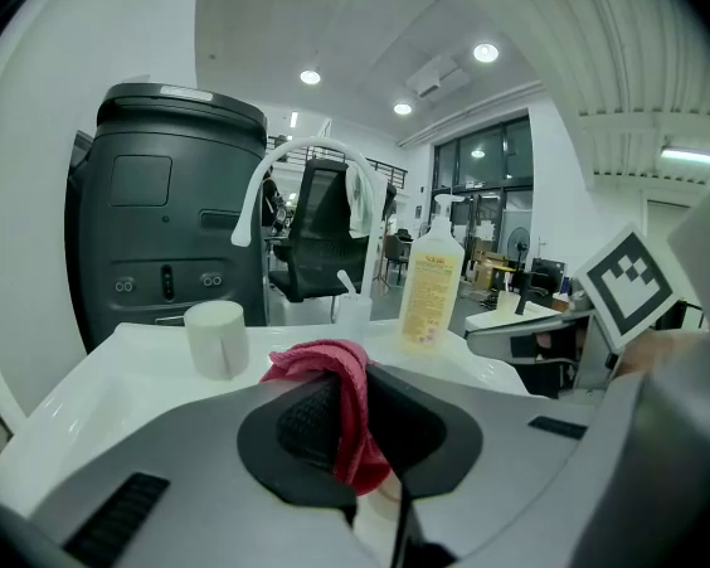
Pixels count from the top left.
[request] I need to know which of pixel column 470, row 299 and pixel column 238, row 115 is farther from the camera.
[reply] Pixel column 470, row 299.
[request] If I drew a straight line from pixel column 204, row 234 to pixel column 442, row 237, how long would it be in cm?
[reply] 55.7 centimetres.
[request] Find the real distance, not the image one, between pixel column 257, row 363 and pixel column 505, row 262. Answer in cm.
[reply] 528.2 centimetres.
